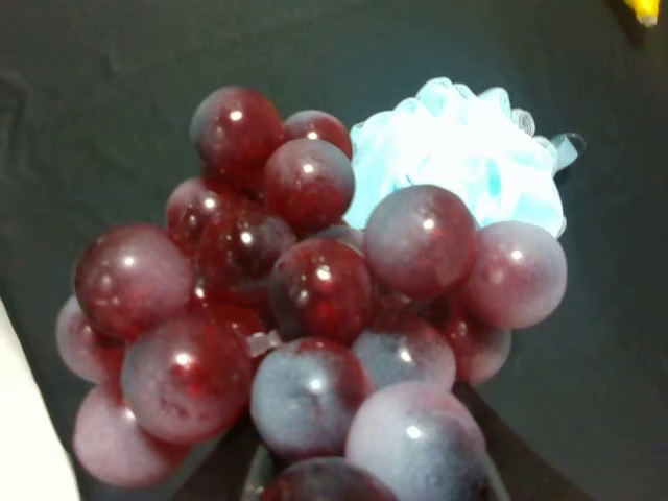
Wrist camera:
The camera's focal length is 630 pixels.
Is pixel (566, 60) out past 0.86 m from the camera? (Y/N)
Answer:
N.
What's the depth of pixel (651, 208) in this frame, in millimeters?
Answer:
Approximately 466 mm.
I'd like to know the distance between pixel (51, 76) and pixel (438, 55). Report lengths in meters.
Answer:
Approximately 0.269 m.
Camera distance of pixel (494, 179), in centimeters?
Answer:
Approximately 34.0 cm.
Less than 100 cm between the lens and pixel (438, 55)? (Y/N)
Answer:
Y.
